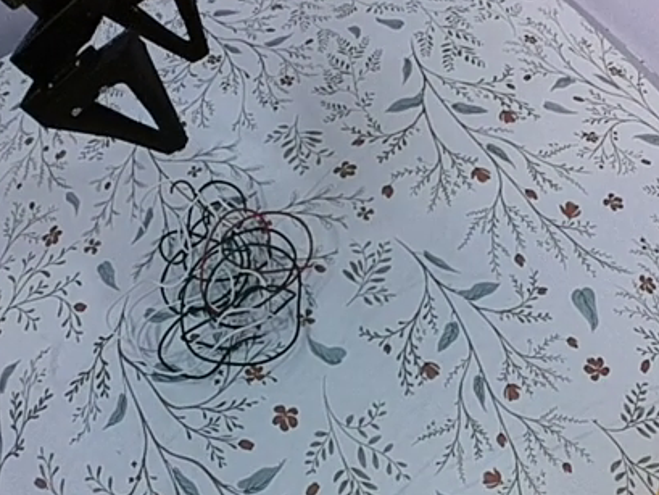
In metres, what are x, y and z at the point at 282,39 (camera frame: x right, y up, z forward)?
(-0.048, 0.212, 0.534)

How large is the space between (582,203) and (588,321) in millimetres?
101

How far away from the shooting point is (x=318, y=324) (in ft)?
1.164

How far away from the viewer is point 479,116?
17.63 inches

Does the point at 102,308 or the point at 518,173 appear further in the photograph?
the point at 518,173

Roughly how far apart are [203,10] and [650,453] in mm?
609

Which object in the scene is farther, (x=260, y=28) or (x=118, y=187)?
(x=260, y=28)

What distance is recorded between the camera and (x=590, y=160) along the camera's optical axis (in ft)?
1.356

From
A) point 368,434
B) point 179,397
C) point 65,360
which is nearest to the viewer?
point 368,434

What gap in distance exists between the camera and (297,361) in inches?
13.46

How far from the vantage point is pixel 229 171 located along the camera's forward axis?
43.8cm

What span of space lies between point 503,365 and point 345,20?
391 millimetres

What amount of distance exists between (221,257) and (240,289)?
0.106 feet

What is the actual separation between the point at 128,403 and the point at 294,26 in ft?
1.331

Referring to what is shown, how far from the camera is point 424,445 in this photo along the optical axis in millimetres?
304

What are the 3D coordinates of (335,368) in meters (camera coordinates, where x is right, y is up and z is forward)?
(0.004, -0.075, 0.337)

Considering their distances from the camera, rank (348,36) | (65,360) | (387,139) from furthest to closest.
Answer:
(348,36) → (387,139) → (65,360)

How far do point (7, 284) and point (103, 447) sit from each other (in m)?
0.175

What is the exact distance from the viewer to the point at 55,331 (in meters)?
0.371

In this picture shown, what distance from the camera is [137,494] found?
0.301 m

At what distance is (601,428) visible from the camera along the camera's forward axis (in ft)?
0.973

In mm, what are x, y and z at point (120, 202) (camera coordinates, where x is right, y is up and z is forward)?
(-173, 39, 433)

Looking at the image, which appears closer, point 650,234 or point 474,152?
point 650,234
